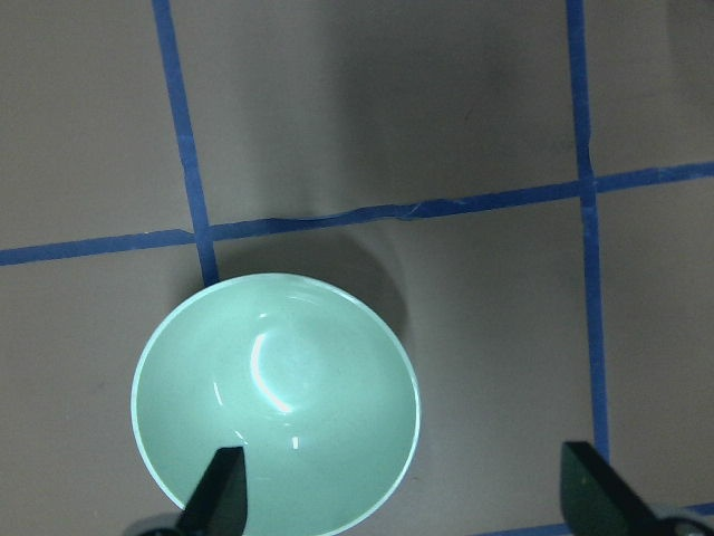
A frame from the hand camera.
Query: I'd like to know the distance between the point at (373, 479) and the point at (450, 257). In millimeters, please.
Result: 140
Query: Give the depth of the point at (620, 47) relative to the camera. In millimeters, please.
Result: 307
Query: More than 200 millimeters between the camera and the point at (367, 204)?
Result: yes
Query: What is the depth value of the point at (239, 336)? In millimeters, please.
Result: 315
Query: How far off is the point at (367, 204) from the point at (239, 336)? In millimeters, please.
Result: 112
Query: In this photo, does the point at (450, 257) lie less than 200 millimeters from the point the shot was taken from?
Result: no
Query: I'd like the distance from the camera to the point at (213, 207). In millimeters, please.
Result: 317
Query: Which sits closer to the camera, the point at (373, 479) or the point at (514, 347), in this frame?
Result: point at (373, 479)
